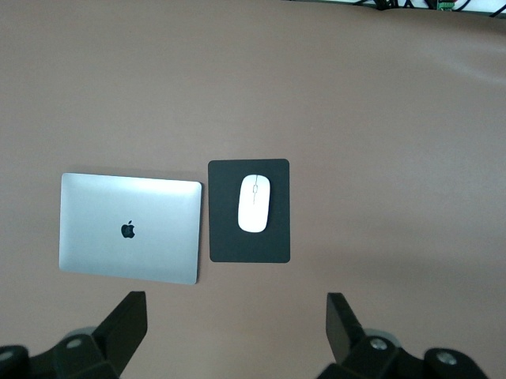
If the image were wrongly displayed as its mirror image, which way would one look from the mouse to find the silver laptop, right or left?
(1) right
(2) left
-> 1
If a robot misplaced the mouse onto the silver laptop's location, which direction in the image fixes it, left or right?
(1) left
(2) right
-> 2
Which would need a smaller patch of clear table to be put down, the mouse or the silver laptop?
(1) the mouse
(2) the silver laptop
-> 1
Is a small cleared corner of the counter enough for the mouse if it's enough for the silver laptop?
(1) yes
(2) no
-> 1
